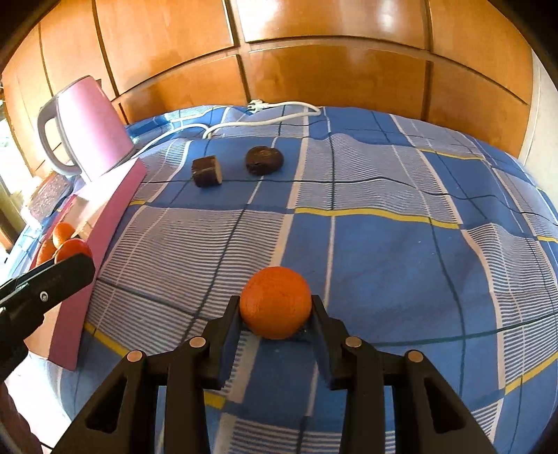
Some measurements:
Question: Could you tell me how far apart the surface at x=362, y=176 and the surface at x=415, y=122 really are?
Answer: ~25.3 cm.

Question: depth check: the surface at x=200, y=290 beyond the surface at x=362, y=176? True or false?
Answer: False.

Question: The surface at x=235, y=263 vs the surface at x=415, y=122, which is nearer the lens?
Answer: The surface at x=235, y=263.

